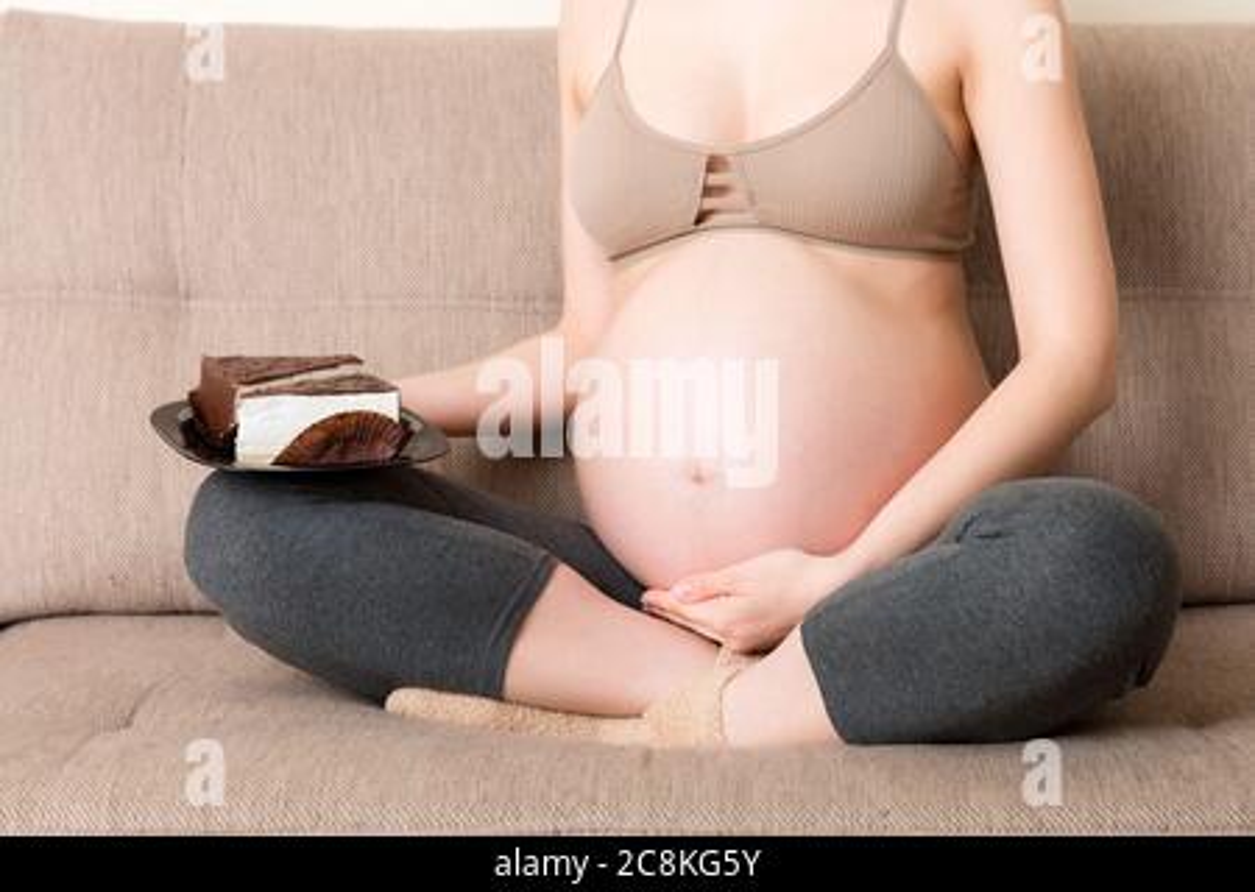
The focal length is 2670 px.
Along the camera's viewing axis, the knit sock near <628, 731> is 1.79 m out.
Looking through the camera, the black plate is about 1.81 m away.
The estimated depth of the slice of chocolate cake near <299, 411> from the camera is 1.84 m.
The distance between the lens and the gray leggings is 1.68 m.
